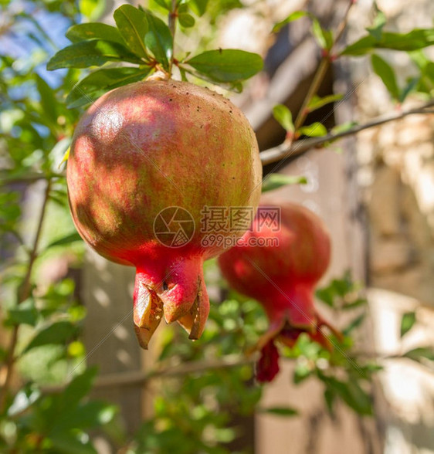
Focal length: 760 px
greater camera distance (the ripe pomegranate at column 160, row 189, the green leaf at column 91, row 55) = the green leaf
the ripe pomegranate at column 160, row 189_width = 8 centimetres
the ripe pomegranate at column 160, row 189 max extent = 11 centimetres
